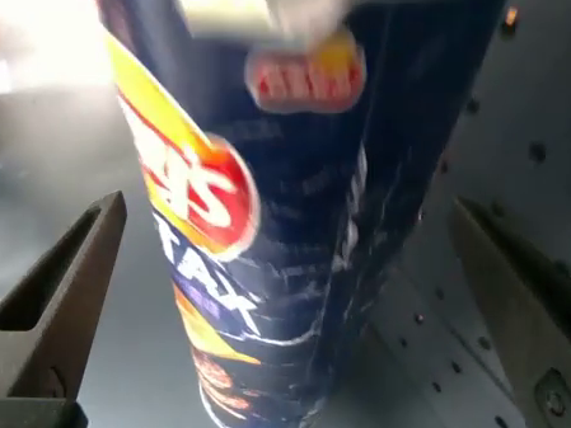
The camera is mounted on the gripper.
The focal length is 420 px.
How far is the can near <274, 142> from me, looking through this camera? about 2.7 inches
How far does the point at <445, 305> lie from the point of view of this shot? about 7.5 inches
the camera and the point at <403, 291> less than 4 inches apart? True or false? false
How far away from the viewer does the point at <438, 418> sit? about 8.7 inches
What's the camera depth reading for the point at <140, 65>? about 2.7 inches
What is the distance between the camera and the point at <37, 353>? about 2.8 inches
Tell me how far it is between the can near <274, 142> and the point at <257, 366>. about 3.1 inches
